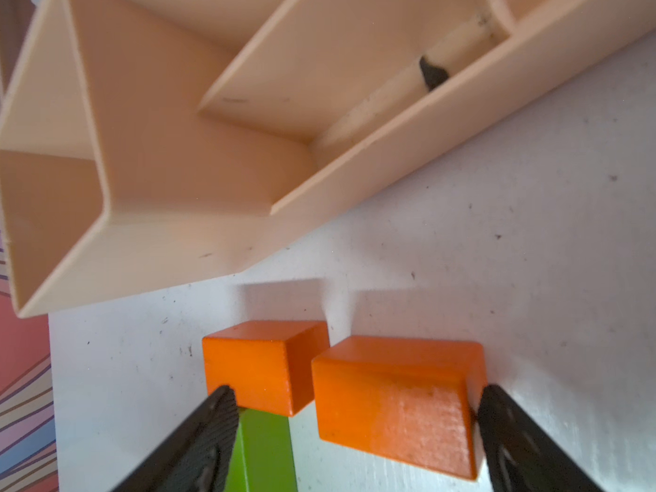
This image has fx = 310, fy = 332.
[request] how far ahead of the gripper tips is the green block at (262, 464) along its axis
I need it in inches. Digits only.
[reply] 1.0
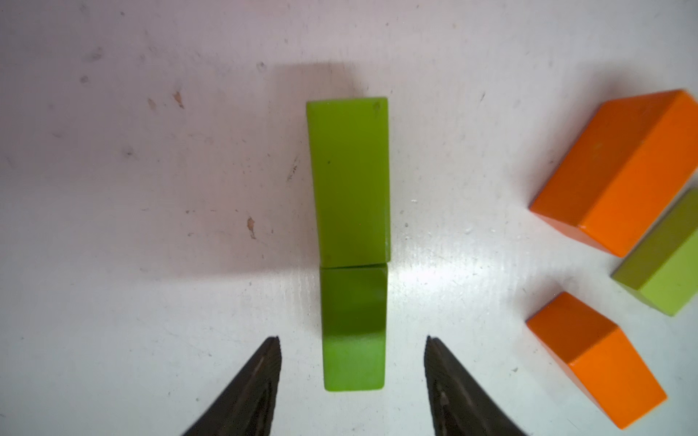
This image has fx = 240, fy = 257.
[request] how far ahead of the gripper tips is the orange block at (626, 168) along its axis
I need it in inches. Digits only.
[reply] 1.2
